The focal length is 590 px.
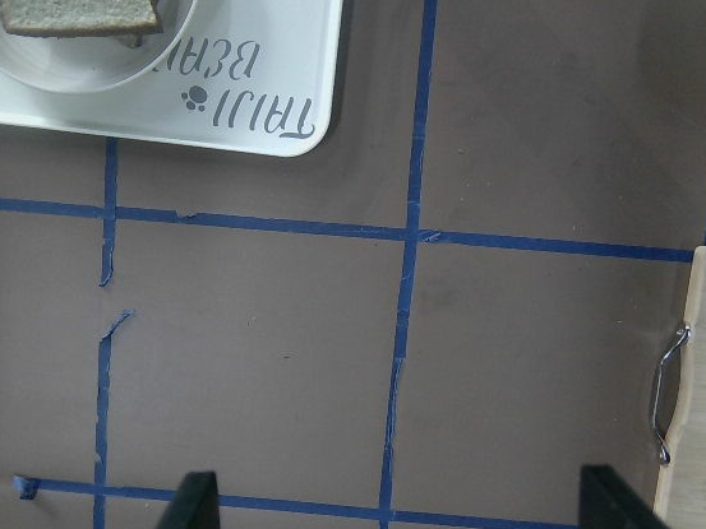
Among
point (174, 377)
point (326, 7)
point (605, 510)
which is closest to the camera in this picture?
point (605, 510)

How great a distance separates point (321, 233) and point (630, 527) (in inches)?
14.85

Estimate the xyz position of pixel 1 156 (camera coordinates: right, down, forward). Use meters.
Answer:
(-0.283, -0.088, 0.477)

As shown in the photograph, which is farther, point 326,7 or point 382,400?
point 382,400

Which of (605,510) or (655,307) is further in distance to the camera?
(655,307)

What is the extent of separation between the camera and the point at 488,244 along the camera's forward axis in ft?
1.562

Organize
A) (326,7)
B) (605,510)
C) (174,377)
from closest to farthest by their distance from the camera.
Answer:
(605,510), (326,7), (174,377)

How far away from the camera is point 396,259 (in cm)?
47.9

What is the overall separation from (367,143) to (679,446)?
348 mm

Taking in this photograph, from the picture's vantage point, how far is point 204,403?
1.623 feet

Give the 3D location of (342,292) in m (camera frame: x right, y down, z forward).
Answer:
(-0.008, 0.023, 0.483)

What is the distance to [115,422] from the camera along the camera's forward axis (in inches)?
19.60

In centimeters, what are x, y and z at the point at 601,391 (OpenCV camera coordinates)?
(20.3, 10.4, 48.5)

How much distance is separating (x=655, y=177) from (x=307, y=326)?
11.83 inches

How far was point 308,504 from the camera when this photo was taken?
0.504 meters

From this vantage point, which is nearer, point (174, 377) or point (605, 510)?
point (605, 510)

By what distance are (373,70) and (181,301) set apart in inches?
9.44

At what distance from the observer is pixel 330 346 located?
1.602ft

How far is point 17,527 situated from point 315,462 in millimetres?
270

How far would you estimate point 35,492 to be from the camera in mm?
506

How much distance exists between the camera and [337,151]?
471 millimetres

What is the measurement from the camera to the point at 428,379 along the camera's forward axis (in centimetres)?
48.9

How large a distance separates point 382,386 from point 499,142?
0.219 m
